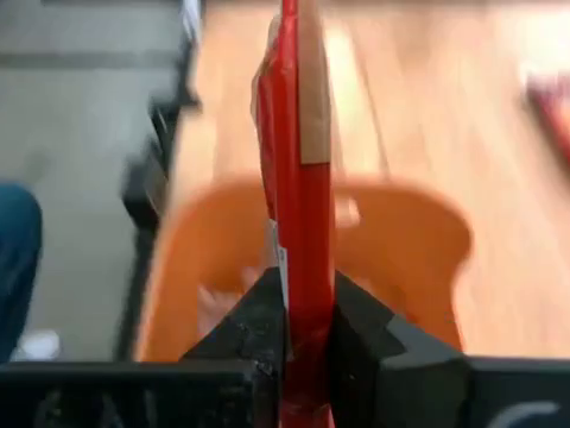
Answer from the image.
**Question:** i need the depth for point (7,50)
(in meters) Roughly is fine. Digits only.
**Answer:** 1.92

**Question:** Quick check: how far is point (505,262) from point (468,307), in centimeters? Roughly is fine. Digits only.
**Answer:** 6

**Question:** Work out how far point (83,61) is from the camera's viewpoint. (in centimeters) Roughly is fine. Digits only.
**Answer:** 187

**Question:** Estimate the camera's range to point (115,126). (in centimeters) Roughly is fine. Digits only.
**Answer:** 161

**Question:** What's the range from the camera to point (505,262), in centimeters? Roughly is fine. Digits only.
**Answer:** 36

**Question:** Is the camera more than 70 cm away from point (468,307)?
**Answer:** no

